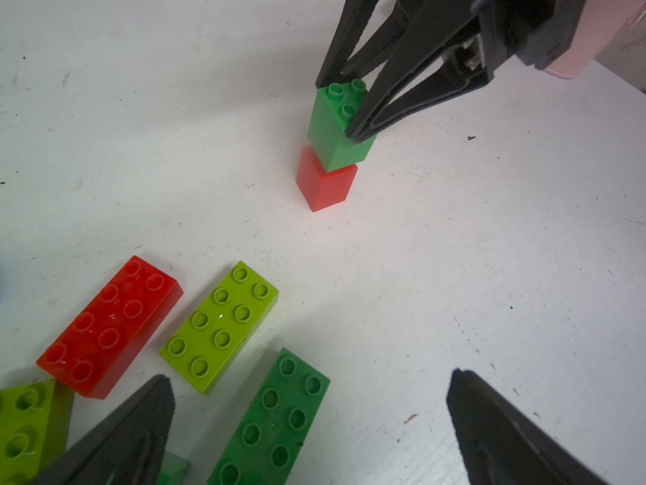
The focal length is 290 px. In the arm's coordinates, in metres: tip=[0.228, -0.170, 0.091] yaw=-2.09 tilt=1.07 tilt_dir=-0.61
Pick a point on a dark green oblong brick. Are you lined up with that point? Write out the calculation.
Dark green oblong brick: at (274, 420)
Spot straight below the gripper: (296, 403)
Error right in the image ≈ -0.011 m
Error up in the image ≈ -0.007 m
Image right, in the arm's axes = (cos(yaw), sin(yaw)) = (cos(-2.09), sin(-2.09)) = (-0.496, -0.868)
Image up, in the arm's axes = (-sin(yaw), cos(yaw)) = (0.868, -0.496)
Move = error right × image right + error up × image up = -0.011 × (-0.496, -0.868) + (-0.007) × (0.868, -0.496) = (-0.001, 0.013) m
New position = tip + move = (0.228, -0.170) + (-0.001, 0.013) = (0.227, -0.157) m
Length of the move = √((-0.001)² + 0.013²) = 0.013 m
Lined up (within 0.02 m)? 0.013 < 0.02, so yes
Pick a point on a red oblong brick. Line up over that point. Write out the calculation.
Red oblong brick: at (111, 328)
Spot straight below the gripper: (296, 403)
Error right in the image ≈ -0.097 m
Error up in the image ≈ 0.030 m
Image right, in the arm's axes = (cos(yaw), sin(yaw)) = (cos(-2.09), sin(-2.09)) = (-0.496, -0.868)
Image up, in the arm's axes = (-sin(yaw), cos(yaw)) = (0.868, -0.496)
Move = error right × image right + error up × image up = -0.097 × (-0.496, -0.868) + 0.030 × (0.868, -0.496) = (0.074, 0.069) m
New position = tip + move = (0.228, -0.170) + (0.074, 0.069) = (0.302, -0.101) m
Length of the move = √(0.074² + 0.069²) = 0.101 m
Lined up to begin with (within 0.02 m)? 0.101 ≥ 0.02, so no
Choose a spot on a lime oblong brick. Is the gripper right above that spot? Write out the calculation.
Lime oblong brick: at (221, 324)
Spot straight below the gripper: (296, 403)
Error right in the image ≈ -0.045 m
Error up in the image ≈ 0.036 m
Image right, in the arm's axes = (cos(yaw), sin(yaw)) = (cos(-2.09), sin(-2.09)) = (-0.496, -0.868)
Image up, in the arm's axes = (-sin(yaw), cos(yaw)) = (0.868, -0.496)
Move = error right × image right + error up × image up = -0.045 × (-0.496, -0.868) + 0.036 × (0.868, -0.496) = (0.054, 0.021) m
New position = tip + move = (0.228, -0.170) + (0.054, 0.021) = (0.282, -0.149) m
Length of the move = √(0.054² + 0.021²) = 0.058 m
Lined up (within 0.02 m)? 0.058 ≥ 0.02, so no
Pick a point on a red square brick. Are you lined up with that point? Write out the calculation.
Red square brick: at (325, 182)
Spot straight below the gripper: (296, 403)
Error right in the image ≈ 0.015 m
Error up in the image ≈ 0.126 m
Image right, in the arm's axes = (cos(yaw), sin(yaw)) = (cos(-2.09), sin(-2.09)) = (-0.496, -0.868)
Image up, in the arm's axes = (-sin(yaw), cos(yaw)) = (0.868, -0.496)
Move = error right × image right + error up × image up = 0.015 × (-0.496, -0.868) + 0.126 × (0.868, -0.496) = (0.102, -0.076) m
New position = tip + move = (0.228, -0.170) + (0.102, -0.076) = (0.330, -0.246) m
Length of the move = √(0.102² + (-0.076)²) = 0.127 m
Lined up (within 0.02 m)? 0.127 ≥ 0.02, so no
